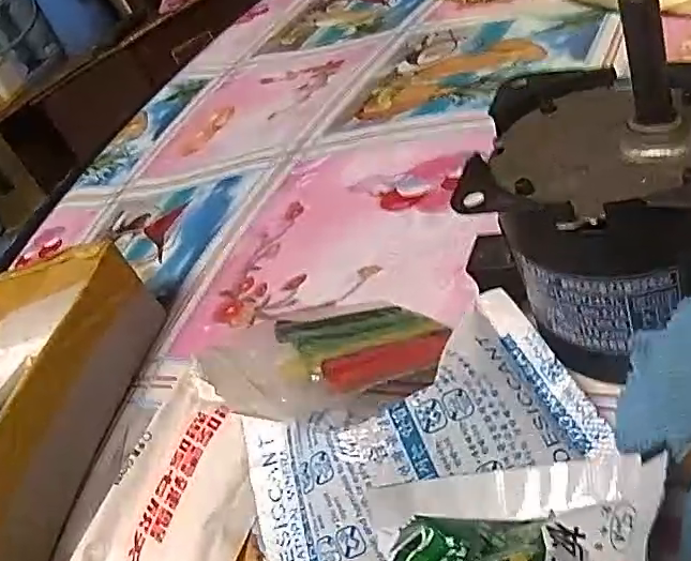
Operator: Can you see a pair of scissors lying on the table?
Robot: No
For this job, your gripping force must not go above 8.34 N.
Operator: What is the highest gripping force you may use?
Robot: 8.34 N
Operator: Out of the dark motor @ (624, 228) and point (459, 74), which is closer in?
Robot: The dark motor @ (624, 228) is closer.
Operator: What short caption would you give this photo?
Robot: Packets and a black motor-like device on a table
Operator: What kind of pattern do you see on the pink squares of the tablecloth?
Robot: Flowers and sprigs
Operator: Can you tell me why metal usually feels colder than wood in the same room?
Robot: Metal conducts heat away from the skin faster than wood does.
